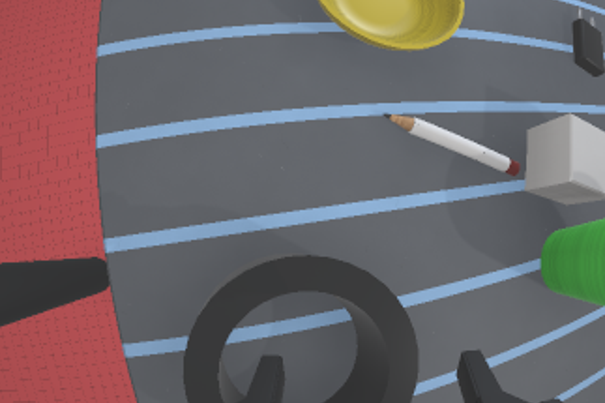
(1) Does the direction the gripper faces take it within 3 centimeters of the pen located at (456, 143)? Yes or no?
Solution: No.
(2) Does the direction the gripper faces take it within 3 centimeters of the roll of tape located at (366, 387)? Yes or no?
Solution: No.
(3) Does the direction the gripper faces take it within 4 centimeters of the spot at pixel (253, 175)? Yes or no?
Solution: No.
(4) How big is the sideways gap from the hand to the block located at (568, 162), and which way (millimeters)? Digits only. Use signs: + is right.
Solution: 132
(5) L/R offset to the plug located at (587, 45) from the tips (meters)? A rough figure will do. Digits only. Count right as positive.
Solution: 0.21
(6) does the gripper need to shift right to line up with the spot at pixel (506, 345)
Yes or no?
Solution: Yes.
